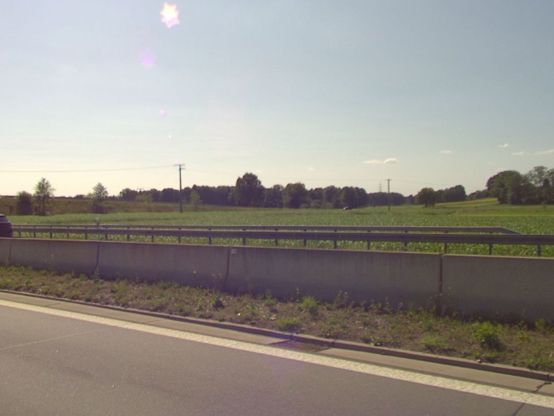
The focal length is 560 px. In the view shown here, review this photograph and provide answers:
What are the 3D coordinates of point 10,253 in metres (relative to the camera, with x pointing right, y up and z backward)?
(-6.75, -1.12, -13.30)

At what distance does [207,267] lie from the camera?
9.77m

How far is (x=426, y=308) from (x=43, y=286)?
24.1 ft

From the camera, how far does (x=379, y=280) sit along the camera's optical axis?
8.10m

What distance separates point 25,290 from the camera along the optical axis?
424 inches

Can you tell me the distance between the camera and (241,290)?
30.1 feet

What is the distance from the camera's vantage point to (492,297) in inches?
289

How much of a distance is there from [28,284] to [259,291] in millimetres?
5175

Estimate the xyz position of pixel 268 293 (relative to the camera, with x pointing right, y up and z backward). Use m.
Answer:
(-0.16, -1.31, -8.87)

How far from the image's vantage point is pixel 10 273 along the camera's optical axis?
40.6 ft

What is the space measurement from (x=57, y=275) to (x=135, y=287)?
2815 millimetres

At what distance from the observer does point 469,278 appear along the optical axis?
750 centimetres

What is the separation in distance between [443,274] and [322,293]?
169cm

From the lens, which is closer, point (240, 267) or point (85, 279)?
point (240, 267)

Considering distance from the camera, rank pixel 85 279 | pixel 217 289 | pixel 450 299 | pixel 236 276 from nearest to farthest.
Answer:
pixel 450 299
pixel 217 289
pixel 236 276
pixel 85 279

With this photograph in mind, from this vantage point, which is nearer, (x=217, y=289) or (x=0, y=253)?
(x=217, y=289)

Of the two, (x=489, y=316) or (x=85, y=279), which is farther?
(x=85, y=279)

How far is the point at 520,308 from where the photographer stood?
713 cm

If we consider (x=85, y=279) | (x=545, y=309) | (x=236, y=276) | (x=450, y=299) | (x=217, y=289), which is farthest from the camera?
(x=85, y=279)

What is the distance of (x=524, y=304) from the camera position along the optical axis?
7090 millimetres

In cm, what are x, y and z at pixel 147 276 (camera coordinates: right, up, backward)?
(-249, -128, -1043)

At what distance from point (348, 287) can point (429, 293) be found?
113cm

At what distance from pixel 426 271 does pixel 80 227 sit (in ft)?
89.6
